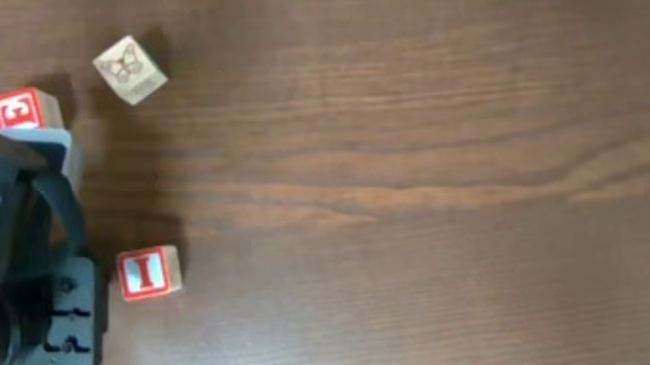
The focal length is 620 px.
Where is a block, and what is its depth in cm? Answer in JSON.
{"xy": [131, 74], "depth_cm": 40.0}
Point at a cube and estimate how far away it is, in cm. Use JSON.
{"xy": [21, 106], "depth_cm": 39.3}
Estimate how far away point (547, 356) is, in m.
0.437
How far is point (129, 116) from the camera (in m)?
0.427
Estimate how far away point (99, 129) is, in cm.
42.5
